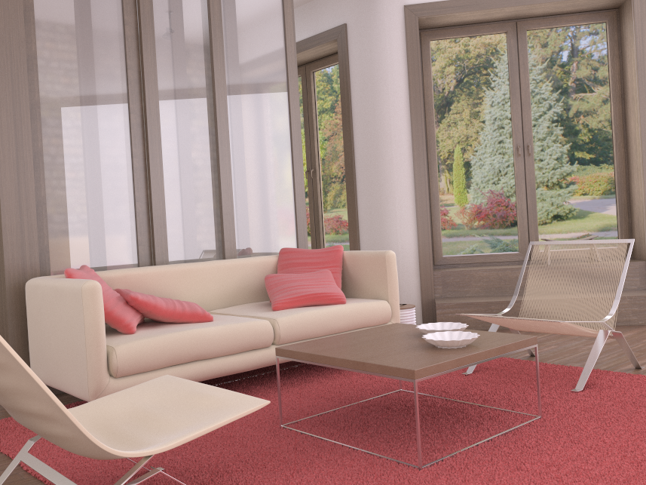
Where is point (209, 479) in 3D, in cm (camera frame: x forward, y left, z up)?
(251, 43, -89)

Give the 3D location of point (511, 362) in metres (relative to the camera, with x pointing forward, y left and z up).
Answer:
(4.29, -1.19, -0.76)

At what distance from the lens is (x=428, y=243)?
19.8ft

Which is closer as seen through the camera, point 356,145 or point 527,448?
point 527,448

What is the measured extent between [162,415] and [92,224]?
7.63ft

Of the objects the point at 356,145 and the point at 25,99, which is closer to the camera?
the point at 25,99

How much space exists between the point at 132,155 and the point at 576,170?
13.2 feet

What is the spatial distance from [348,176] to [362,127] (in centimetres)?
49

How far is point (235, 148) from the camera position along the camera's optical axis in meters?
4.96

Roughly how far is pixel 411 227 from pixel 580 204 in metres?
1.59

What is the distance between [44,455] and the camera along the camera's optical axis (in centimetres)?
290

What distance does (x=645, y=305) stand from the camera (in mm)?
5447

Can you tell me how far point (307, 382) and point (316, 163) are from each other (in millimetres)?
3752

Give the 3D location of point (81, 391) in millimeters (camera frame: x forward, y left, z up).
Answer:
(3200, 1168, -720)

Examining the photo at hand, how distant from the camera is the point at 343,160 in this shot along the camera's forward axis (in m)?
7.05

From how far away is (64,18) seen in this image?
420cm

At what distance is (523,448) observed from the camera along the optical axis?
270 centimetres

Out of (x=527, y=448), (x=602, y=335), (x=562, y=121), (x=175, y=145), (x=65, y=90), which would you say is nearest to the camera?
(x=527, y=448)

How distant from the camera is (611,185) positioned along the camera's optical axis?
618 cm

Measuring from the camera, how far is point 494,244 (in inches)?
250

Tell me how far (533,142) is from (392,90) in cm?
141

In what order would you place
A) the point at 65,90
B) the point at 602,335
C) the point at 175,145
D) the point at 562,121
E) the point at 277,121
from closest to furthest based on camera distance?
the point at 602,335 < the point at 65,90 < the point at 175,145 < the point at 277,121 < the point at 562,121

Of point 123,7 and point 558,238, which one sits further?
point 558,238
